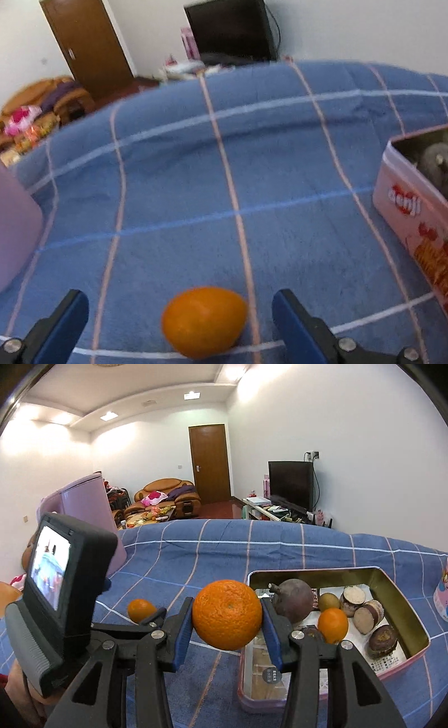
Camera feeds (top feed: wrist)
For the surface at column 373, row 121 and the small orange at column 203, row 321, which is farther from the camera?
The surface at column 373, row 121, it's more distant.
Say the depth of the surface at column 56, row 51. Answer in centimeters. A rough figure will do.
289 centimeters or so.
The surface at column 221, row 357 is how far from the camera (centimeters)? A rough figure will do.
The depth is 10 centimeters.
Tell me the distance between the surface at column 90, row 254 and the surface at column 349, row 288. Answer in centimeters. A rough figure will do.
About 18 centimeters, straight-line.
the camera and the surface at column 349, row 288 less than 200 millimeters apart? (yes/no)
Yes.
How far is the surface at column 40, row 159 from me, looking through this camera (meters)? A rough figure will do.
The depth is 0.23 meters.
